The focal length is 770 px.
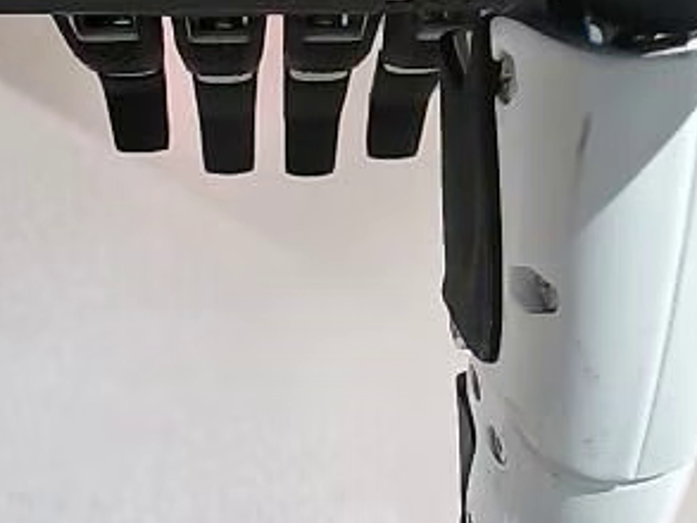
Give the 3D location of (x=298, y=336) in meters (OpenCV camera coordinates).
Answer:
(-0.060, 0.087, 0.907)

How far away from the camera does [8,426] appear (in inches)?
27.14

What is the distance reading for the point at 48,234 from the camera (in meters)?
0.833

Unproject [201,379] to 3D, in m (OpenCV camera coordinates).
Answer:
(-0.156, 0.124, 0.810)

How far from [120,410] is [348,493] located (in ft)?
0.815

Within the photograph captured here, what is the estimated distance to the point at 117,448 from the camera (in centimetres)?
72.5

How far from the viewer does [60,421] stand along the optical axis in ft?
2.339

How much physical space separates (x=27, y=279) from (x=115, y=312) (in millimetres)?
98

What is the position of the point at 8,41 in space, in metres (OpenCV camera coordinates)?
(-0.460, -0.297, 0.991)

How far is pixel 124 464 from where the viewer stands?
2.356 feet

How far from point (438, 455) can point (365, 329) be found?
0.170m

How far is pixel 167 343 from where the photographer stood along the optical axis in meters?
0.819

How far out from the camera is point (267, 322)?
89.9 cm

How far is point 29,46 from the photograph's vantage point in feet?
3.285

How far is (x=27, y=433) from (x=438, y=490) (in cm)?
43.5

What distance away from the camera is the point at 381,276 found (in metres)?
1.031
